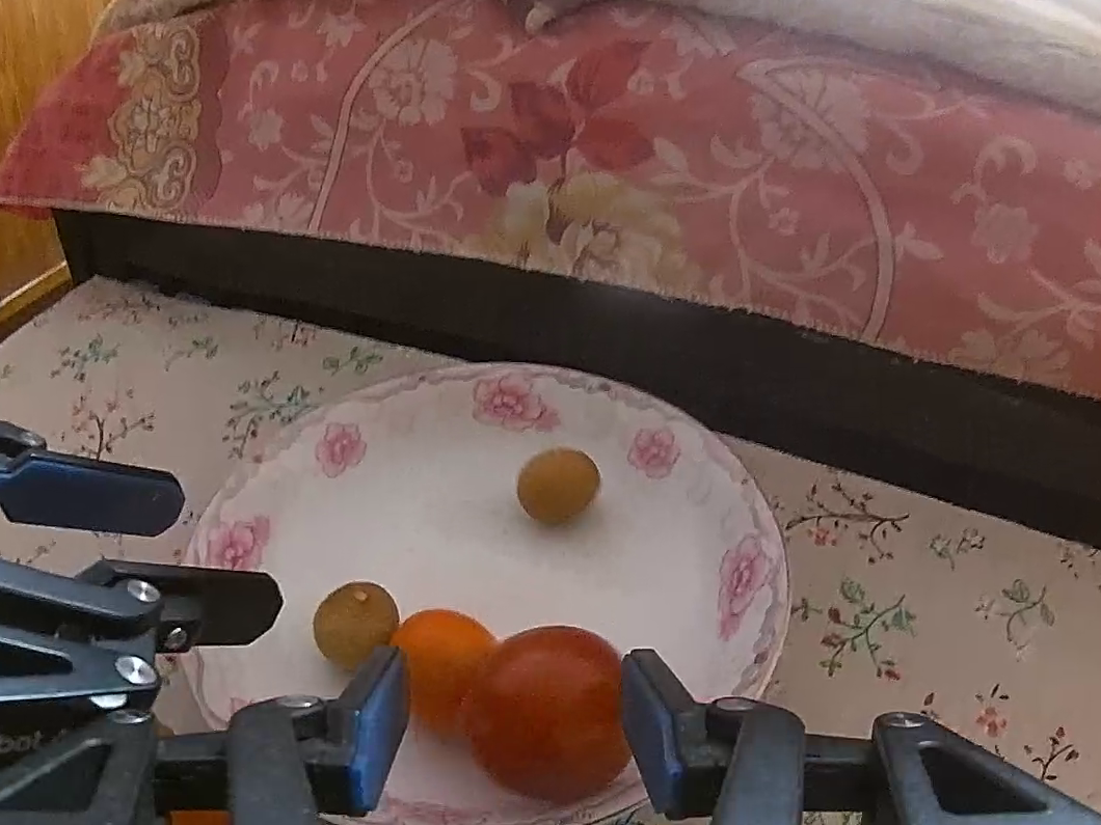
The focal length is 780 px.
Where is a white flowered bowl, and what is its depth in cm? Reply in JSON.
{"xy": [392, 484], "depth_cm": 27.7}
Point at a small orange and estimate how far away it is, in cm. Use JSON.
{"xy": [444, 643], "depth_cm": 19.8}
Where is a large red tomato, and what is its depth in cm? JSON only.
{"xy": [542, 714], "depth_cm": 15.1}
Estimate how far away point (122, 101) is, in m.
0.367
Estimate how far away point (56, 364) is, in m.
0.364
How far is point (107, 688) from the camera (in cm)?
10.3
